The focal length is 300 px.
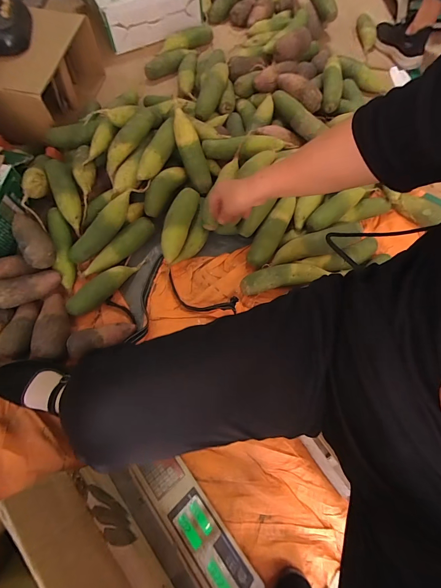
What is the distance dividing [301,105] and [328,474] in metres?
0.951

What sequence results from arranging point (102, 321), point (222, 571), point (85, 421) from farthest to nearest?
point (102, 321), point (222, 571), point (85, 421)

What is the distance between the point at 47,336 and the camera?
0.639m

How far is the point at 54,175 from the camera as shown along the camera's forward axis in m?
0.768

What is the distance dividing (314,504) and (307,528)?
0.149 feet

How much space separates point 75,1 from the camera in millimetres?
1206

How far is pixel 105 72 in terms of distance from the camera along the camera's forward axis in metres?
1.074

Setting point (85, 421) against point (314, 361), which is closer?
point (85, 421)

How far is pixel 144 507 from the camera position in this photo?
19.54 inches

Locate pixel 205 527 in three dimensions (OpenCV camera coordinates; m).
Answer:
(-0.027, 0.426, 0.547)

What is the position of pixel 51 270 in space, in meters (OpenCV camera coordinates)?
(-0.405, -0.056, 0.716)

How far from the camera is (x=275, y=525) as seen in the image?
22.62 inches

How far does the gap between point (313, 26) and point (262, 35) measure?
17.2cm

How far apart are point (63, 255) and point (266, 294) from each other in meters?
0.518

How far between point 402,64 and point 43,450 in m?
1.575

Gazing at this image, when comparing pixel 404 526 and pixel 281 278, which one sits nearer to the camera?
pixel 404 526

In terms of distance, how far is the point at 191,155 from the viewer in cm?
76.9

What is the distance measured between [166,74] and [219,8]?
0.399 m

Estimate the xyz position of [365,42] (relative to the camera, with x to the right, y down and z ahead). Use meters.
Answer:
(0.529, -0.921, 1.096)

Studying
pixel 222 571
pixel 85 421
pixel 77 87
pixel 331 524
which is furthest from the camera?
pixel 77 87

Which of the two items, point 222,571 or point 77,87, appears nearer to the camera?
point 222,571

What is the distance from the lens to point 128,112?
0.769 m

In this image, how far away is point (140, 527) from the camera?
0.470m
